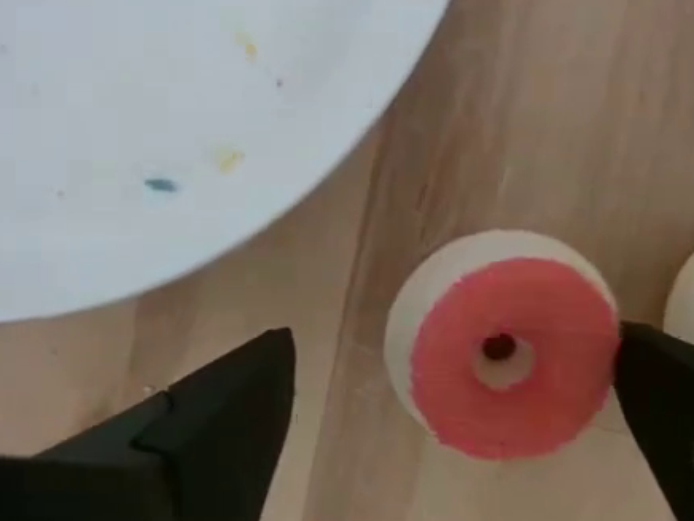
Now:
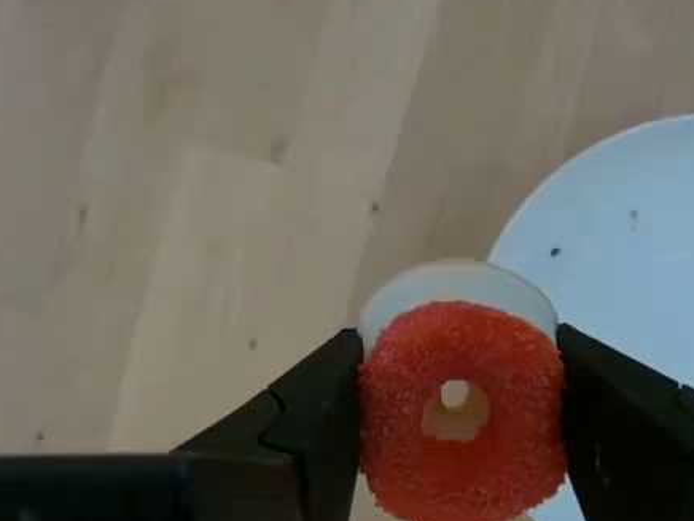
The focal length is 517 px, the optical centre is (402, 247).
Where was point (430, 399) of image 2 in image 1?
moved
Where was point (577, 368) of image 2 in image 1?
on the gripper
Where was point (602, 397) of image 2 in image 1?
on the gripper
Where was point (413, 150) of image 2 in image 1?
out of view
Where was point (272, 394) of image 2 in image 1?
on the gripper
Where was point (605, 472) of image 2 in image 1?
on the gripper
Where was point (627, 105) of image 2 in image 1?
out of view
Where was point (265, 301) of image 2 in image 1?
out of view
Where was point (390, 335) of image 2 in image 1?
moved
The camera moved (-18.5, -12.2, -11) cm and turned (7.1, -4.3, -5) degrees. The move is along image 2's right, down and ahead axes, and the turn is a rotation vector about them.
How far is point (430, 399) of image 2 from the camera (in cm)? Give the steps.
Match in image 1: it moved, so can't triangulate
Depth ~ 8.7 cm
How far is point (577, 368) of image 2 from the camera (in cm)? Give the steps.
Match in image 1: it moves with the camera, so can't triangulate
Depth ~ 8.7 cm
